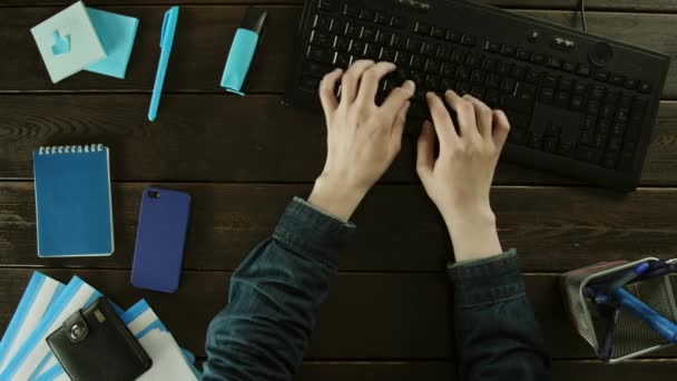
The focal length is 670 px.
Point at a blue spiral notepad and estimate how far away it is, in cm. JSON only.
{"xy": [72, 201], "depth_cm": 81.3}
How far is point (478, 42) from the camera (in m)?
0.773
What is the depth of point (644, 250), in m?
0.806
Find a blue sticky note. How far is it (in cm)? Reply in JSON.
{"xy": [113, 41], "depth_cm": 82.6}
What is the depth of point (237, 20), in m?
0.829
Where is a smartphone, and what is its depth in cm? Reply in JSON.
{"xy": [160, 240], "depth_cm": 80.7}
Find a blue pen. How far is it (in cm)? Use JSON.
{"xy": [163, 59], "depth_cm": 80.7}
